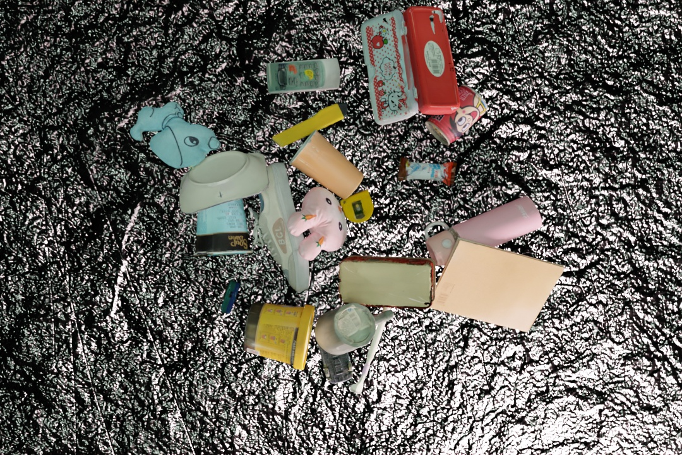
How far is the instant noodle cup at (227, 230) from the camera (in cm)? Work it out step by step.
Opposite edges: (196, 228), (248, 228)
Real span ≈ 9.5 cm
Span in the image = 248 − 196 = 52 px
Focal length ≈ 580 px
Depth = focal length × real span / span in the image = 580 × 9.5 / 52 = 106.0 cm
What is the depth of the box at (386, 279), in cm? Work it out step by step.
Opposite edges: (339, 280), (434, 284)
Real span ≈ 17.3 cm
Span in the image = √((434 − 339)² + (284 − 280)²) = 95 px
Depth = focal length × real span / span in the image = 580 × 17.3 / 95 = 105.6 cm
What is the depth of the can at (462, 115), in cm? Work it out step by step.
Opposite edges: (478, 93), (435, 138)
Real span ≈ 11.2 cm
Span in the image = √((478 − 435)² + (138 − 93)²) = 62 px
Depth = focal length × real span / span in the image = 580 × 11.2 / 62 = 104.8 cm
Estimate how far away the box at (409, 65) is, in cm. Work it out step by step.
Opposite edges: (411, 6), (429, 115)
Real span ≈ 19.4 cm
Span in the image = √((429 − 411)² + (115 − 6)²) = 110 px
Depth = focal length × real span / span in the image = 580 × 19.4 / 110 = 102.3 cm
